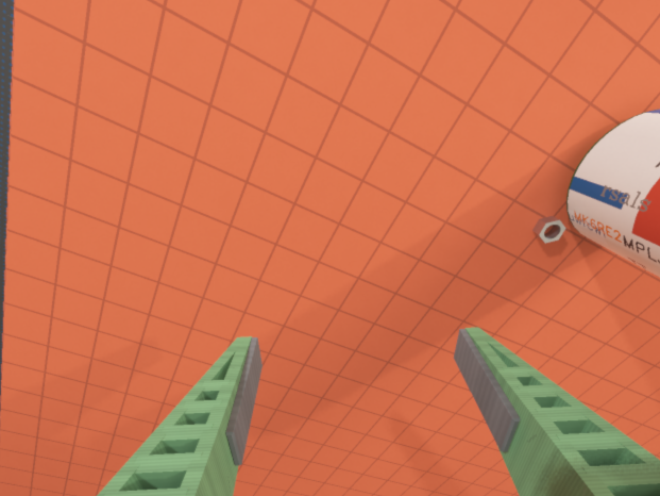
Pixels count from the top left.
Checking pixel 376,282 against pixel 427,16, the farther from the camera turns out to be pixel 376,282.
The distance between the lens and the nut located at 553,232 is 13.4 cm.
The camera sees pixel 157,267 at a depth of 13.9 cm.
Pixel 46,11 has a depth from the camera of 9.6 cm.
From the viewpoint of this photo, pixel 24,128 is 11.1 cm away.
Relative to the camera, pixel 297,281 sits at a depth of 14.4 cm.
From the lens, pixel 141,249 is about 13.5 cm away.
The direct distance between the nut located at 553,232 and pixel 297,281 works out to 11.5 cm.
